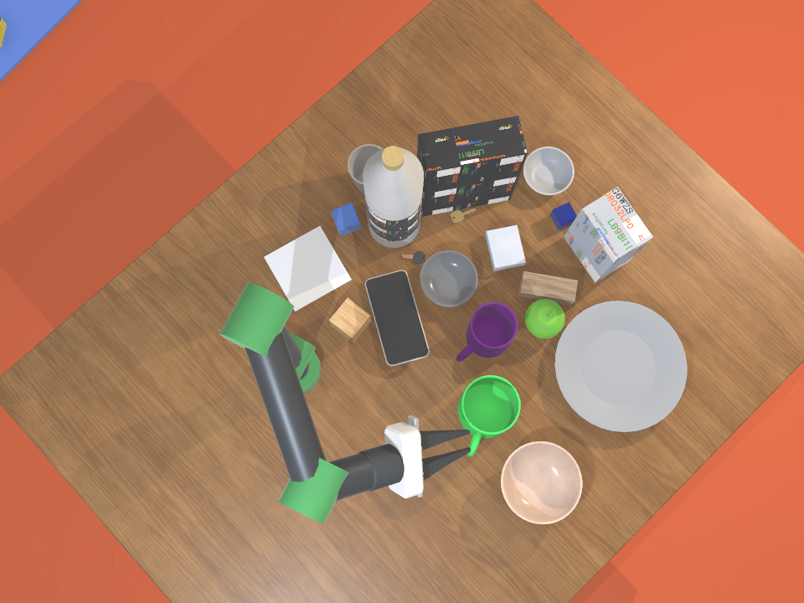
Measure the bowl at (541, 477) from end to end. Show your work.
Real span ≈ 12.5 cm
Opposite edges: (541, 441), (541, 523)
Span in pixels = 523 - 441 = 82 px
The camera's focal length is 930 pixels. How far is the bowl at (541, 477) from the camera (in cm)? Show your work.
Distance = focal length × real span / span in pixels = 930 × 12.5 / 82 = 141.8 cm
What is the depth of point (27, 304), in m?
2.23
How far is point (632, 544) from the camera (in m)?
2.12
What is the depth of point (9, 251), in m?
2.25
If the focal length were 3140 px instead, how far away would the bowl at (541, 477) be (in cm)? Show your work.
Distance = focal length × real span / span in pixels = 3140 × 12.5 / 82 = 478.7 cm
